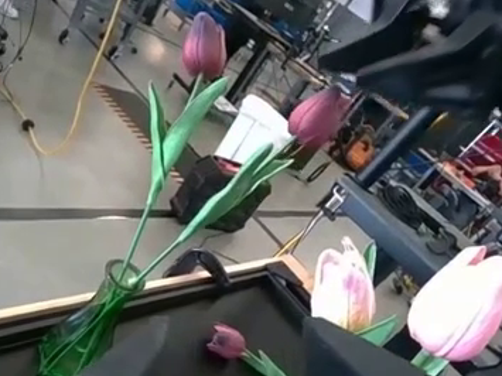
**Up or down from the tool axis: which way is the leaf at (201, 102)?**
up

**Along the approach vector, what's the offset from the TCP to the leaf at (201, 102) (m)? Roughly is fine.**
approx. 0.27 m

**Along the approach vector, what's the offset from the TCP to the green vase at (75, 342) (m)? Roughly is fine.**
approx. 0.26 m

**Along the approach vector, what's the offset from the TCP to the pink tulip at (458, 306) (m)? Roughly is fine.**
approx. 0.06 m

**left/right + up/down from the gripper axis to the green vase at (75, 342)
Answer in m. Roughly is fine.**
left by 0.12 m, then down by 0.16 m

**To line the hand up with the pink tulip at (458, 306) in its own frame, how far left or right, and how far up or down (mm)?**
right by 90 mm, then down by 22 mm

